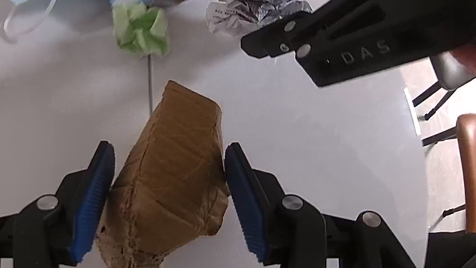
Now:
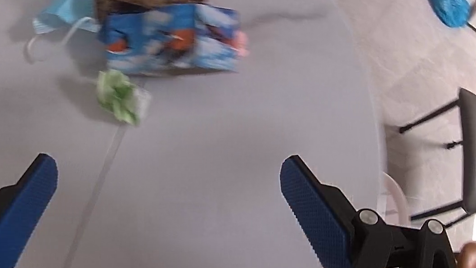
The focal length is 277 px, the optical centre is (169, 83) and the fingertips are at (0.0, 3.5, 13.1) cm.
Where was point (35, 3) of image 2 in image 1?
out of view
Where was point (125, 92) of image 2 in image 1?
[147, 20]
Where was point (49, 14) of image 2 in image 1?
out of view
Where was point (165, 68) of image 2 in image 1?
out of view
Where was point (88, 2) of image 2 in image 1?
out of view
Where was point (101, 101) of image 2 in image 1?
[120, 42]
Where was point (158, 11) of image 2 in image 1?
out of view
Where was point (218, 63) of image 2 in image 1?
out of view
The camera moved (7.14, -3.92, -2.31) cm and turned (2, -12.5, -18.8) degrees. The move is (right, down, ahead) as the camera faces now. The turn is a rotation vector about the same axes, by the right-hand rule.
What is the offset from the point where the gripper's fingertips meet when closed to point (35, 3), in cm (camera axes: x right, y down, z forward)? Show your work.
Same point in image 1: out of view, so can't triangulate
Depth ≈ 28.9 cm
Right of the camera ≈ -15.8 cm
Down from the camera ≈ -9.4 cm
Offset = (right, down, depth) - fingertips = (-15.8, -9.4, 28.9) - (0.0, 3.5, 13.1) = (-15.8, -12.9, 15.8) cm
Between the fingers? no
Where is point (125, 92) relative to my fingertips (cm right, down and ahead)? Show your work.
Same point in image 1: (147, 20)
Lens distortion: small
With the camera's turn undone = (147, 20) rotated by (-2, 12.5, 18.8) degrees = (227, 35)
Parallax in x = 227 - 125 = 102 px
Pixels from centre = 227 - 169 = 58 px
Depth = (focal length * move right - pixels from centre * move ahead) / parallax = (277 * 7.14 - 58 * (-2.31)) / 102 = (1977.78 - (-133.98)) / 102 = 2111.76 / 102 = 20.7 cm
Right of the camera = (x - centre x) * depth / focal length = (125 - 169) * 20.7 / 277 = -3.3 cm
Down from the camera = (y - centre y) * depth / focal length = (92 - 83) * 20.7 / 277 = 0.7 cm
Offset = (right, down, depth) - fingertips = (-3.3, 0.7, 20.7) - (0.0, 3.5, 13.1) = (-3.3, -2.8, 7.6) cm
Between the fingers? no
